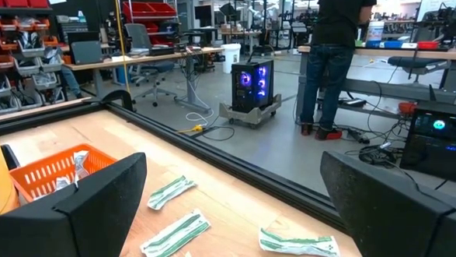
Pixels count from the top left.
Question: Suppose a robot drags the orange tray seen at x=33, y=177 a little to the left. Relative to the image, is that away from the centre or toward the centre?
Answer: away from the centre

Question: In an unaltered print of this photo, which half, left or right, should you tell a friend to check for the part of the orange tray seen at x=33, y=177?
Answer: left

